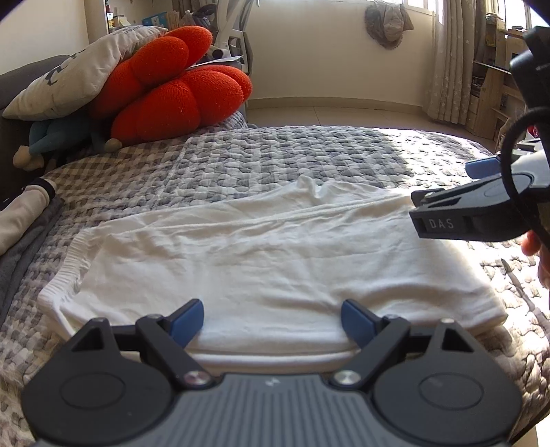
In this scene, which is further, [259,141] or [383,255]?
[259,141]

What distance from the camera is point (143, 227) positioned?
0.233 m

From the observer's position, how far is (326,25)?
5.035ft

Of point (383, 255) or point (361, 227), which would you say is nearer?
point (383, 255)

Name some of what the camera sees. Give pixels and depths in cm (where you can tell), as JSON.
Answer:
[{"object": "pale pillow", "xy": [76, 76]}, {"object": "quilted grey-and-white bedspread", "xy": [275, 155], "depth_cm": 35.3}, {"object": "stuffed toy", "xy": [52, 138]}, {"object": "puffy orange cushion", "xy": [172, 89], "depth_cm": 41.9}]

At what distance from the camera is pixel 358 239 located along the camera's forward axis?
195mm

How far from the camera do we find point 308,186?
255 millimetres

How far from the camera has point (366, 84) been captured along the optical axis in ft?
6.061

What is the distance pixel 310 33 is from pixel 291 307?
2.310m

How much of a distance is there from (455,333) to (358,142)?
1.185 ft

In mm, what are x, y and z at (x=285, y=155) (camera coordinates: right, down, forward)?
(20, -121, 348)

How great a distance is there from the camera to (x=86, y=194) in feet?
1.162

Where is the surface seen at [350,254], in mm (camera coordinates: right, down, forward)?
(59, 9, 185)

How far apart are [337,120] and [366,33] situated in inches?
36.71

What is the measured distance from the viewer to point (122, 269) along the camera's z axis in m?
0.189

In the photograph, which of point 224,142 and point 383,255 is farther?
point 224,142

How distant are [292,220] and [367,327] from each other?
132 millimetres

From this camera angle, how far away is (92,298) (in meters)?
0.171
